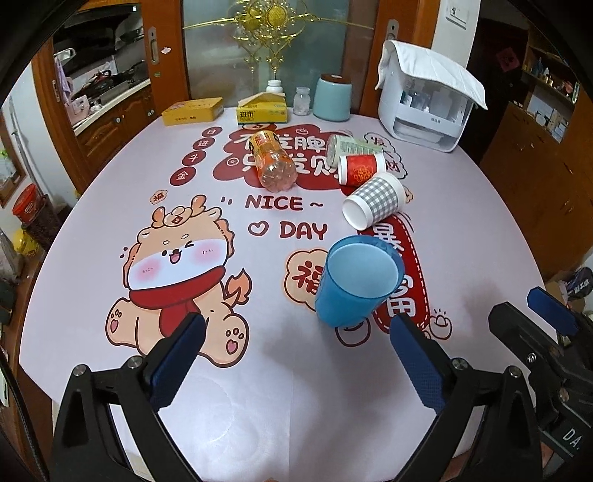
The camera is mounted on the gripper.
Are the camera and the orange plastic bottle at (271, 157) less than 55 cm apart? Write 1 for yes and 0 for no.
1
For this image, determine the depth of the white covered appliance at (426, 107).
Close to 45.0 cm.
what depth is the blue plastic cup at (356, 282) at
The blue plastic cup at (356, 282) sits about 18.0 cm away.
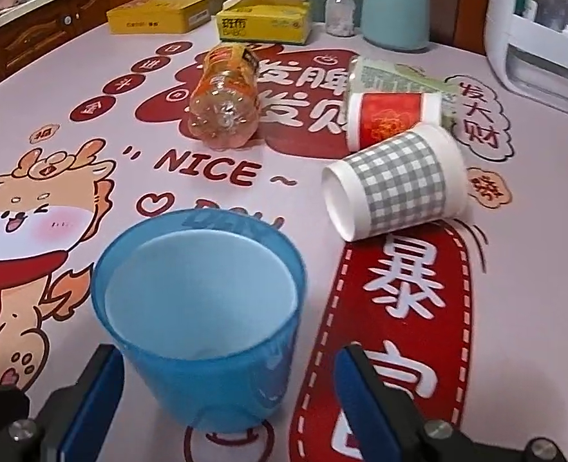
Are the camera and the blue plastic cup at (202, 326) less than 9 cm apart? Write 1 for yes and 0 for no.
0
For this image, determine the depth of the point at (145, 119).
Close to 39.1 cm.
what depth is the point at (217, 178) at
The point at (217, 178) sits about 31.8 cm away.
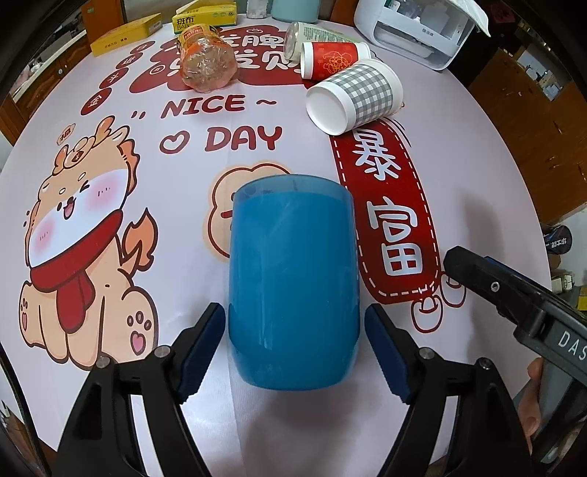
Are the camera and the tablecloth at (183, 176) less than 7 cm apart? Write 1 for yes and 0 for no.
0
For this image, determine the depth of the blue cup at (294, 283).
Close to 9.3 cm.
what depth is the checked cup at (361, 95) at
The checked cup at (361, 95) sits about 15.5 cm away.
